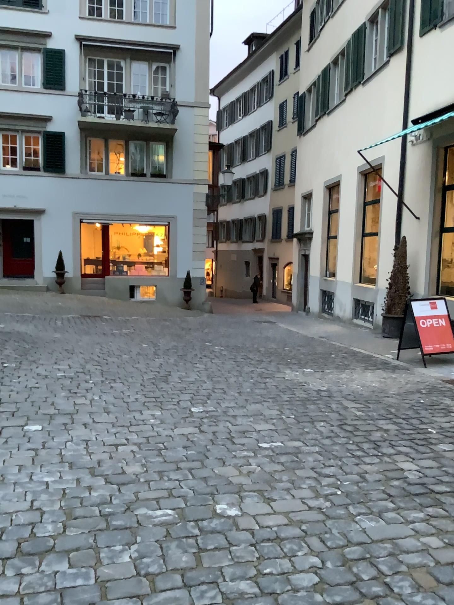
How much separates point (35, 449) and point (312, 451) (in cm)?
187

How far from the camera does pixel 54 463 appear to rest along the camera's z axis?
10.1ft

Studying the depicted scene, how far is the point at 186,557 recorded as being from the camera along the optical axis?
218 cm

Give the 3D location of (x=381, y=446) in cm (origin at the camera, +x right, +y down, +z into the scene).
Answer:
(114, 111, 370)

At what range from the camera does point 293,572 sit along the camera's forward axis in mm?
2141

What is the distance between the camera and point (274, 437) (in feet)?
12.5

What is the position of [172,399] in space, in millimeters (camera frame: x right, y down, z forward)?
(-497, 964, 4695)

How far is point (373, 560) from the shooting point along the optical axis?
7.40 feet

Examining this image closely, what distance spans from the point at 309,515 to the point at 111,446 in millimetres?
1445

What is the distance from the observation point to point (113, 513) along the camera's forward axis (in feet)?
8.27

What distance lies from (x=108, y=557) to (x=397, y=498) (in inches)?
64.4

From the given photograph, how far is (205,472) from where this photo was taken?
309cm

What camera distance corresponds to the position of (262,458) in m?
3.38

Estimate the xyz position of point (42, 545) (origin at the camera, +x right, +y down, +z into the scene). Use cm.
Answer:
(-80, 110, 221)

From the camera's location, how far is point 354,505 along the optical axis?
2.75 m
